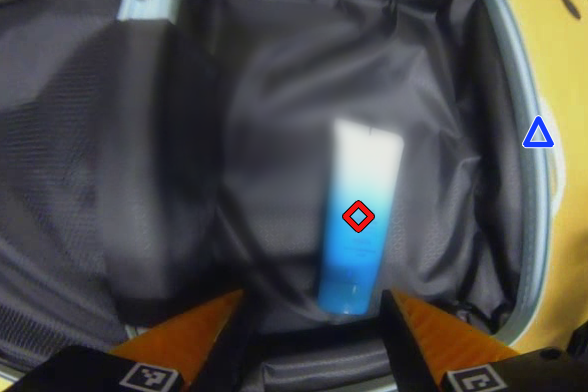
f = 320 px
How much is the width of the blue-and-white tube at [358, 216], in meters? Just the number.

0.038

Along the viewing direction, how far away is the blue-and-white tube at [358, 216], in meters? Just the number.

0.180

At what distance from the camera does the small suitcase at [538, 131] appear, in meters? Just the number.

0.158

